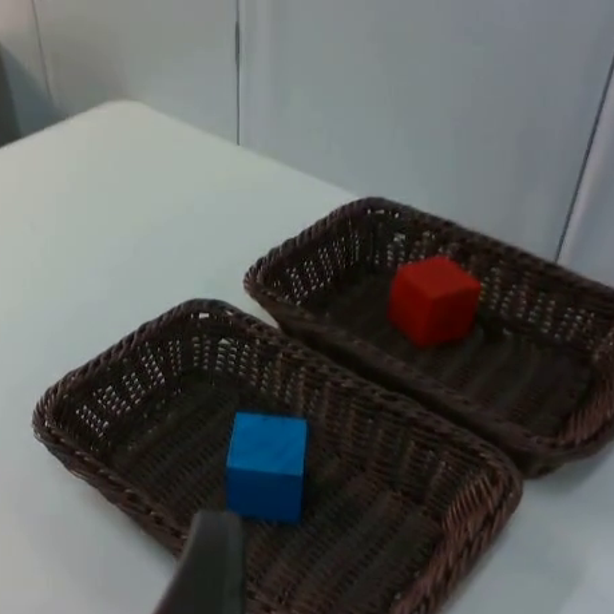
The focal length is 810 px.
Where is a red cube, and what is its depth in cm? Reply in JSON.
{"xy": [432, 293], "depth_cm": 63.4}
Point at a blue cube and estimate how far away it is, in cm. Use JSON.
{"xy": [266, 444], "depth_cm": 53.2}
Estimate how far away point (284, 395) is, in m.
0.618
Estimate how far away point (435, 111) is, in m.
0.763
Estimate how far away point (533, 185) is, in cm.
72.9
